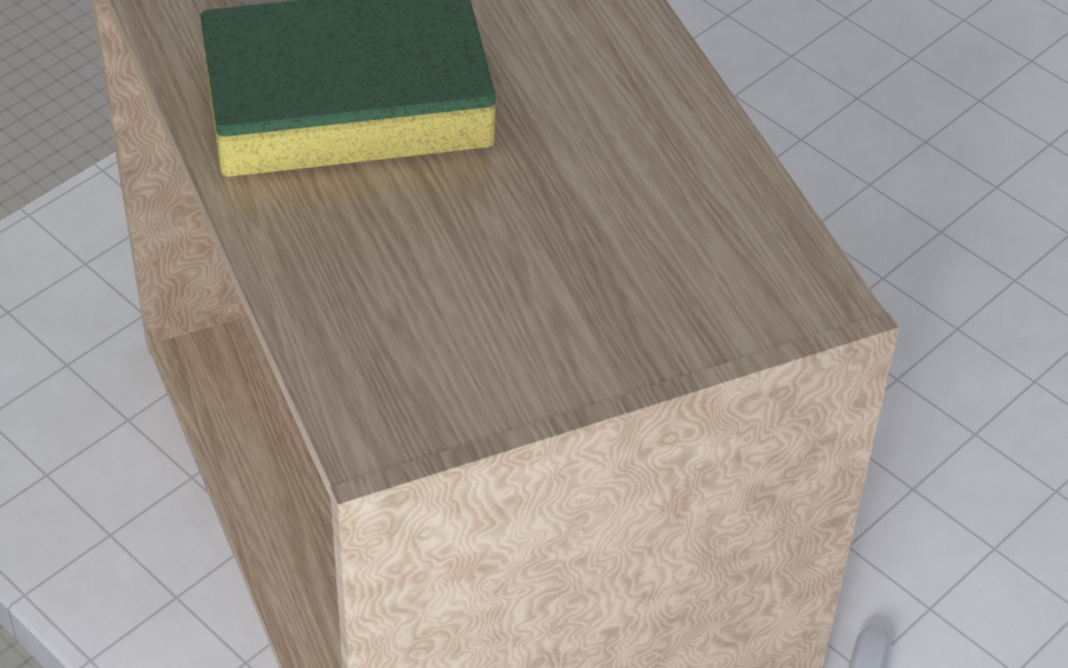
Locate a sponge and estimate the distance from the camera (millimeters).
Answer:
[345,82], 897 millimeters

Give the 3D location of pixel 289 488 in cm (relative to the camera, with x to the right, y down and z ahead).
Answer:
(-12.5, 7.9, 112.9)

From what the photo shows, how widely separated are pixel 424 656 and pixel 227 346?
1.146 feet

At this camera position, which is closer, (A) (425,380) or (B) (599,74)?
(A) (425,380)

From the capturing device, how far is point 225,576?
1102 mm

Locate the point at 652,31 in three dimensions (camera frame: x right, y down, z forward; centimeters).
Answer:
(5.2, -13.2, 96.7)

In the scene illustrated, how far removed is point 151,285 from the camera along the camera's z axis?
1.160m

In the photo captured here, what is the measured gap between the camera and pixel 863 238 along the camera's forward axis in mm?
1269

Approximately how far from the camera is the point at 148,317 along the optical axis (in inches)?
46.28

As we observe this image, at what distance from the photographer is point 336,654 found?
1064 mm

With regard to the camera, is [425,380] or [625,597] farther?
[625,597]

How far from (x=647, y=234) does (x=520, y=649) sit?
0.179 metres

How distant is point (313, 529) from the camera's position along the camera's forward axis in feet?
3.650

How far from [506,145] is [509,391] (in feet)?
0.434

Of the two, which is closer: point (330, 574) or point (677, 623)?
point (677, 623)

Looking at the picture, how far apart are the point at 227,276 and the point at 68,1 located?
143.7 cm

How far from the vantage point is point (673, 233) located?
2.907 feet

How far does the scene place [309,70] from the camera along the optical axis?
0.901 meters
